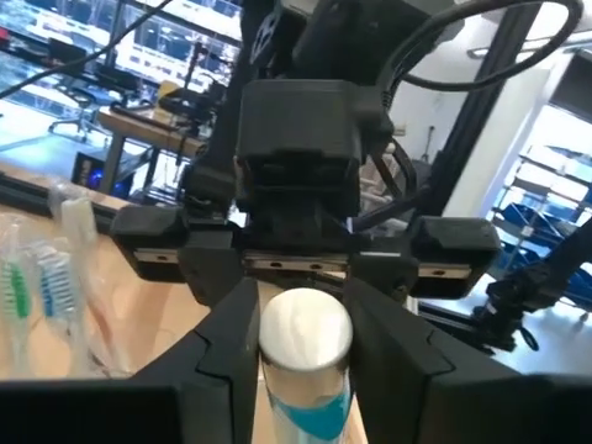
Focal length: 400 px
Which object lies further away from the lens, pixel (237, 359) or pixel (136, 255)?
pixel (136, 255)
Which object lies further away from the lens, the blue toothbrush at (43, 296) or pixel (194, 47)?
pixel (194, 47)
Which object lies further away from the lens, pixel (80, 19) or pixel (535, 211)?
pixel (535, 211)
